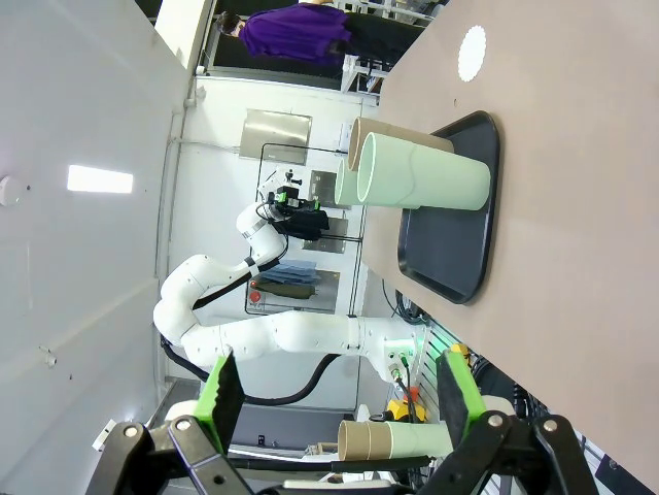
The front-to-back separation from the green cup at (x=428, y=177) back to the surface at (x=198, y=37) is 10.9 feet.
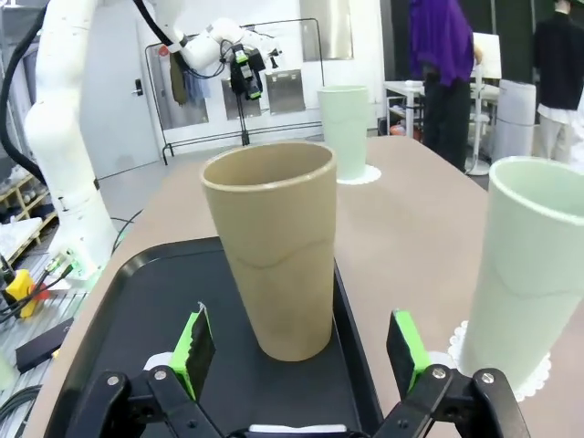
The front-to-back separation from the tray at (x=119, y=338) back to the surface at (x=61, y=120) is 0.6 feet.
